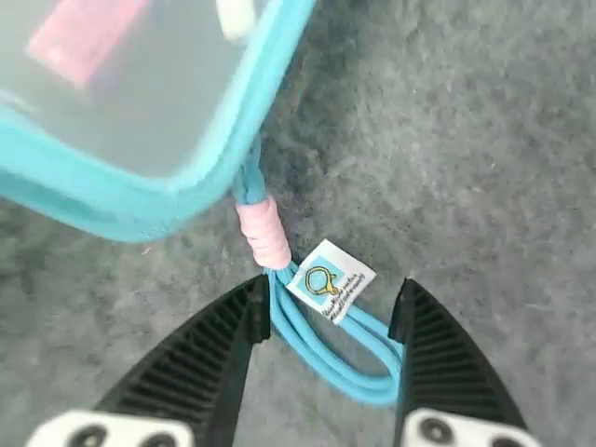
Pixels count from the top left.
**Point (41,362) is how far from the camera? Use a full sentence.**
The camera depth at point (41,362) is 18.6 centimeters.

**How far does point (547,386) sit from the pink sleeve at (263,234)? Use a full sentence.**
The vector from the pink sleeve at (263,234) to point (547,386) has a length of 16.0 centimeters.

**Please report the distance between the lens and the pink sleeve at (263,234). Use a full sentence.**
Along the camera's viewing axis, the pink sleeve at (263,234) is 16.9 centimeters out.

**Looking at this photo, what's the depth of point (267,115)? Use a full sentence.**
Along the camera's viewing axis, point (267,115) is 17.9 centimeters out.

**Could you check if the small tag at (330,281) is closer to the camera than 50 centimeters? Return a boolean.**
true

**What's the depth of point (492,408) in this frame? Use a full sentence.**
The camera depth at point (492,408) is 8.2 centimeters.

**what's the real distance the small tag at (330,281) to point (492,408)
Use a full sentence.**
Between the small tag at (330,281) and point (492,408), the distance is 10.9 centimeters.

